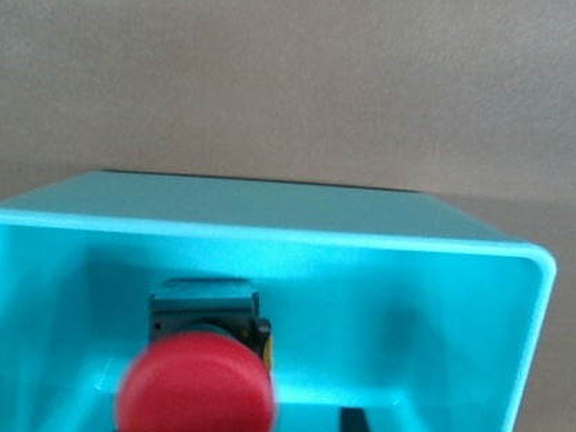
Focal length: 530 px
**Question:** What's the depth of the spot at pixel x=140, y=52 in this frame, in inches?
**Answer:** Around 6.9 inches.

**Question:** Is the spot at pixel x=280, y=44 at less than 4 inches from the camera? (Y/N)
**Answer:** N.

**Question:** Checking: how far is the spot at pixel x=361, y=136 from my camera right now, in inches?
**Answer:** Around 7.4 inches.

